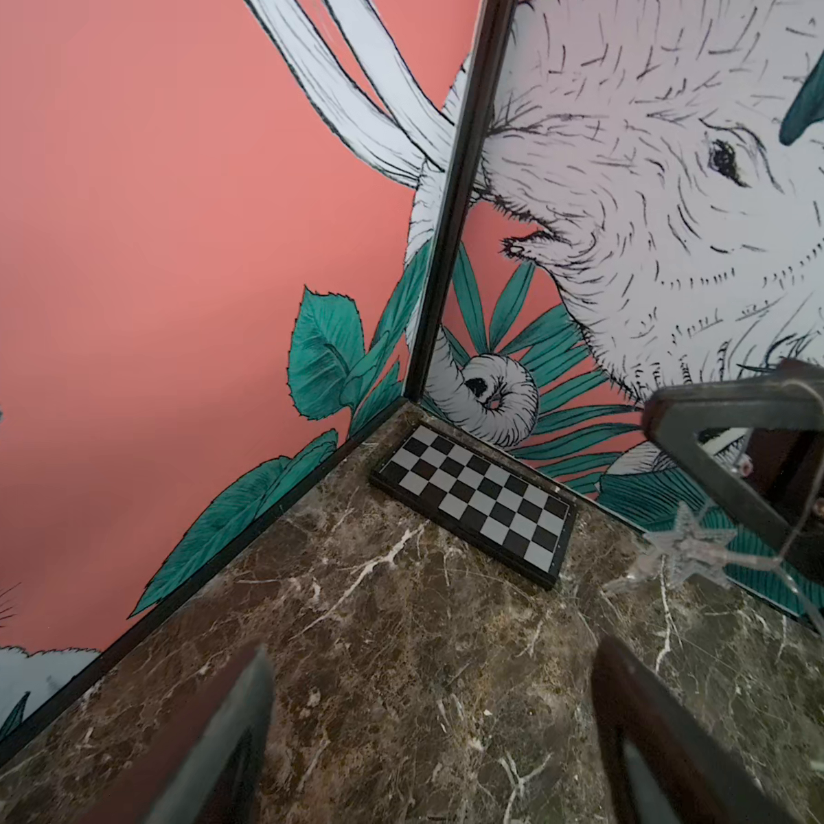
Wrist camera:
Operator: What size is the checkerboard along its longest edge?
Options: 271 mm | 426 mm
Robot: 271 mm
